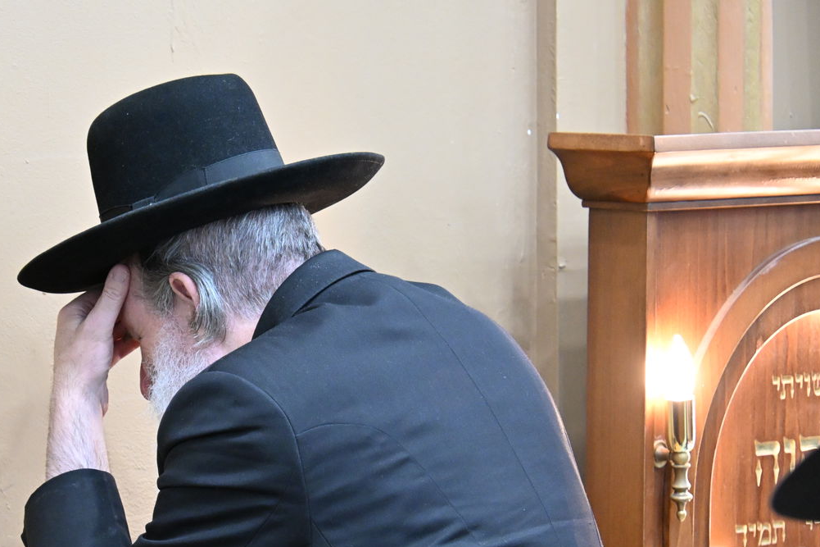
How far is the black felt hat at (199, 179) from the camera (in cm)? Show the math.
Edge pixels: (17, 281), (383, 156)
Real size ≈ 39.2 cm
Apparent size = sqrt((383 - 17)^2 + (281 - 156)^2) = 387 px
Focal length ≈ 4660 px
Depth = focal length * real size / apparent size = 4660 * 39.2 / 387 = 472.0 cm
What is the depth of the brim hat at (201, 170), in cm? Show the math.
Edge pixels: (17, 282), (384, 158)
Real size ≈ 39.3 cm
Apparent size = sqrt((384 - 17)^2 + (282 - 158)^2) = 387 px
Depth = focal length * real size / apparent size = 4660 * 39.3 / 387 = 473.2 cm
